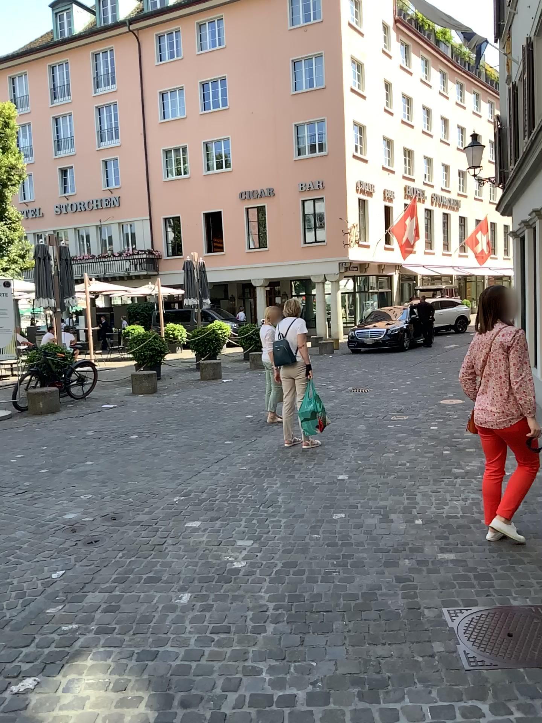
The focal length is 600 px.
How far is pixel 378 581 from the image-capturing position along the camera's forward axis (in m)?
3.35

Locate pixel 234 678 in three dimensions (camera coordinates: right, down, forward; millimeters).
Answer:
(-162, 1362, 2578)

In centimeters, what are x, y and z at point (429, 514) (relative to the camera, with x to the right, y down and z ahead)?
(113, 111, 434)

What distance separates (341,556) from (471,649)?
1.17 m

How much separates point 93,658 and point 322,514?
2.10 metres

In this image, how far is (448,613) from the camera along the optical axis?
2959mm

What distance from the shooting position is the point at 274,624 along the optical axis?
297cm

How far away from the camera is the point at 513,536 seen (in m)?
3.72

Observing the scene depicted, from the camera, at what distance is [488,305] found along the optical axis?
361cm

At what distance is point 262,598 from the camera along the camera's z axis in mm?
3240

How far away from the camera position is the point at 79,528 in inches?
176

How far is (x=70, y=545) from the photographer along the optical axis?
4156 mm

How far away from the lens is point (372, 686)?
245 centimetres

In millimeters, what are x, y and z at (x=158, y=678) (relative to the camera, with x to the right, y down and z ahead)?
(-494, 1379, 2611)

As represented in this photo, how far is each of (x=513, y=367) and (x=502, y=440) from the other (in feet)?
1.60
